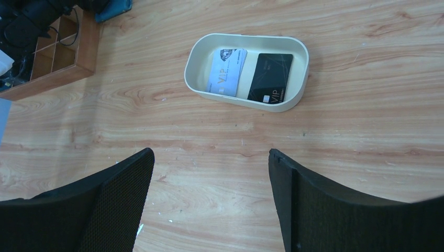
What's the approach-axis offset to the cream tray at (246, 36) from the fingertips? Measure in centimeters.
Approx. 24.3 centimeters

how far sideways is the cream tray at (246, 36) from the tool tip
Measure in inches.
1.8 inches to the right

